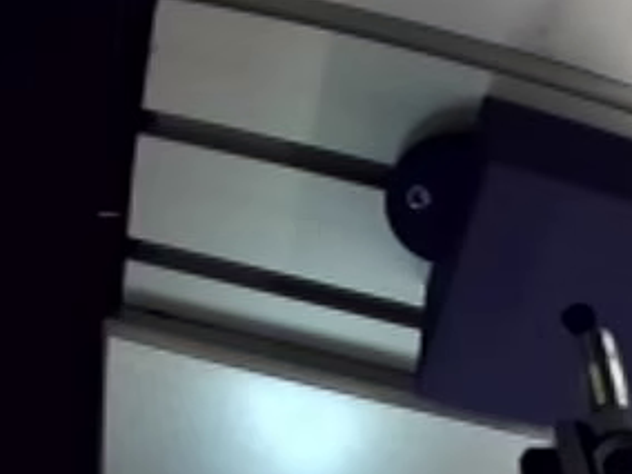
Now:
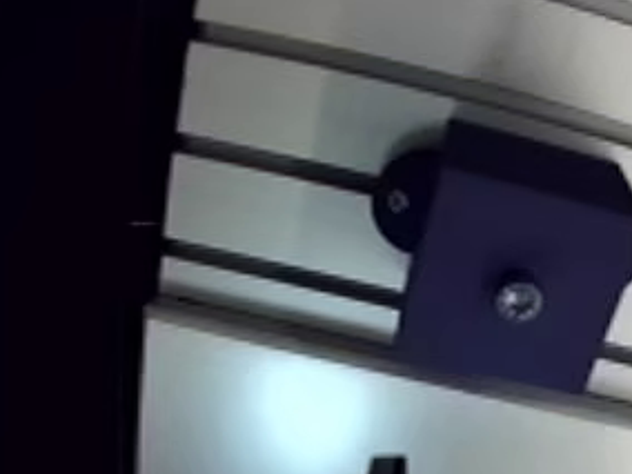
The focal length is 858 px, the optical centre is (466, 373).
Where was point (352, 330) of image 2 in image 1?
[359, 352]
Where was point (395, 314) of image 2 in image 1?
[415, 336]
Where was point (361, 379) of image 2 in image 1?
[370, 412]
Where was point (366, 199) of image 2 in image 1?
[378, 194]
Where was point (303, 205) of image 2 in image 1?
[299, 201]
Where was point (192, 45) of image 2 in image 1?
[161, 1]
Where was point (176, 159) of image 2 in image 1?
[142, 141]
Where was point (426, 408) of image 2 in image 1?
[443, 445]
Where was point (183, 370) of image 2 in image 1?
[154, 396]
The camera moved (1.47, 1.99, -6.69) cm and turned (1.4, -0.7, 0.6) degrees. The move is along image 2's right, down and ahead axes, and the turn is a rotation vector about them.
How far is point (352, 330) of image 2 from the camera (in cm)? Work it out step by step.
Same point in image 1: (359, 352)
Lens distortion: small
With the camera's turn undone = (359, 352) rotated by (-1.4, 0.7, -0.6) degrees = (370, 374)
Disparity in y = 374 - 330 = 44 px
Pixels from centre = 374 - 373 = 1 px
Depth = (focal length * move down - pixels from centre * move ahead) / disparity = (858 * 1.99 - 1 * (-6.69)) / 44 = (1707.42 - (-6.69)) / 44 = 1714.11 / 44 = 39.0 cm
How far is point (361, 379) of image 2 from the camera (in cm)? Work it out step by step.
Same point in image 1: (370, 412)
Lens distortion: small
With the camera's turn undone = (370, 412) rotated by (-1.4, 0.7, -0.6) degrees = (381, 434)
Disparity in y = 434 - 379 = 55 px
Pixels from centre = 434 - 373 = 61 px
Depth = (focal length * move down - pixels from centre * move ahead) / disparity = (858 * 1.99 - 61 * (-6.69)) / 55 = (1707.42 - (-408.09)) / 55 = 2115.51 / 55 = 38.5 cm
